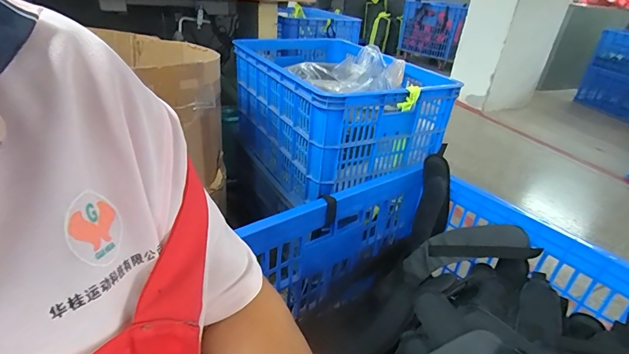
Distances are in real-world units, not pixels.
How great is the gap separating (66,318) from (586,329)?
32.67 inches

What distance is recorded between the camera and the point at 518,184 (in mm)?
1804

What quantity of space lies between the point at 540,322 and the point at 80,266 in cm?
75.2

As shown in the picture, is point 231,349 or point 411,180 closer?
point 231,349

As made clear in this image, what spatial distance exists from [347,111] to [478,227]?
383 millimetres

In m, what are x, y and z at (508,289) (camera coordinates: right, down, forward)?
(0.389, 0.226, 0.725)

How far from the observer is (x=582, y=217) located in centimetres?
163.4

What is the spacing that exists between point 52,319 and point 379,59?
99.9 cm

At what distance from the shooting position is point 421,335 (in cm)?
66.0

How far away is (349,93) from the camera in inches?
28.44

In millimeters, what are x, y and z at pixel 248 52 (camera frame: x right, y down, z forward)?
(-186, -349, 1011)

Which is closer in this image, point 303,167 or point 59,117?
point 59,117

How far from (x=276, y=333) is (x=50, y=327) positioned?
18.4 centimetres

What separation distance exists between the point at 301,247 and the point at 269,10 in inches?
32.47

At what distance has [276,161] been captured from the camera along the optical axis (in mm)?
997

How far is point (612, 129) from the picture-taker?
7.465 feet

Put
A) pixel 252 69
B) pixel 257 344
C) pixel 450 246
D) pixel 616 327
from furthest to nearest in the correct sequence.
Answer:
1. pixel 252 69
2. pixel 450 246
3. pixel 616 327
4. pixel 257 344

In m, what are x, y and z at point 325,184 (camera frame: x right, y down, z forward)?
(0.025, 0.017, 0.819)

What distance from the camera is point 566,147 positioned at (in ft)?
6.46

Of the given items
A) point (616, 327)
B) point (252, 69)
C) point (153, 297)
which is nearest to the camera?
point (153, 297)

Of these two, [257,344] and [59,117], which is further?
[257,344]

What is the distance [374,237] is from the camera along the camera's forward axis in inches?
34.85

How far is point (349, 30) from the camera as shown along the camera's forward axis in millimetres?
1694
